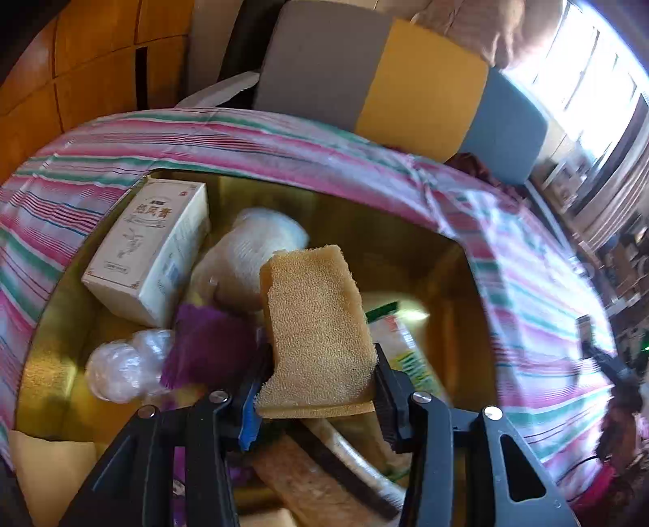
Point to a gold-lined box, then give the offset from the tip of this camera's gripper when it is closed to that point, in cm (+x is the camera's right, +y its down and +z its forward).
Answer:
(406, 243), offset (7.0, -6.6, 6.0)

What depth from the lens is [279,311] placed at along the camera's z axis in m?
0.104

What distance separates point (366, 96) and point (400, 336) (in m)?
0.815

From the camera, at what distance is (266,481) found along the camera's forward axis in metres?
0.090

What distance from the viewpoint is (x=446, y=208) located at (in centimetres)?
29.8

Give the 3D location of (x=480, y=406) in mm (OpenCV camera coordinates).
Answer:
(101, 78, 118)

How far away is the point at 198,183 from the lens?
15.0cm

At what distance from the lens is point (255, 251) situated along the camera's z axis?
0.142m

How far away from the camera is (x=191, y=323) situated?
117 mm

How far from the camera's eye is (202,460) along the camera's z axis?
4.6 cm

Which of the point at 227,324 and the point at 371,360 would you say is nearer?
the point at 371,360

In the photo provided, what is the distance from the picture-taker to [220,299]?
13.5cm

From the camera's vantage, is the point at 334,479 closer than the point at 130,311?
Yes

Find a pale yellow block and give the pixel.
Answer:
(53, 470)

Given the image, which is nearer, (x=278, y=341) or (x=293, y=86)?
(x=278, y=341)

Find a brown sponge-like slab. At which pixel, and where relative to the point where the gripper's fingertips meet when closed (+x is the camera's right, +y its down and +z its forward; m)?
(308, 483), offset (-0.005, 0.060, -0.041)

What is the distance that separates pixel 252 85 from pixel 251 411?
0.913m

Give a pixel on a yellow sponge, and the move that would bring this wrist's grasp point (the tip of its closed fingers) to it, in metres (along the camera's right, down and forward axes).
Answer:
(319, 328), offset (0.000, -0.016, -0.030)

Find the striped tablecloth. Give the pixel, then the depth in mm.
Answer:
(284, 142), 293 mm

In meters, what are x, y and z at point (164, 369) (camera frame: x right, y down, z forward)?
(-0.081, 0.046, 0.106)

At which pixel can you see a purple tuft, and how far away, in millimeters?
(207, 345), 112 millimeters

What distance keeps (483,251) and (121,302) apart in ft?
1.163

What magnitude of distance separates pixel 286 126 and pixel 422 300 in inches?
12.06
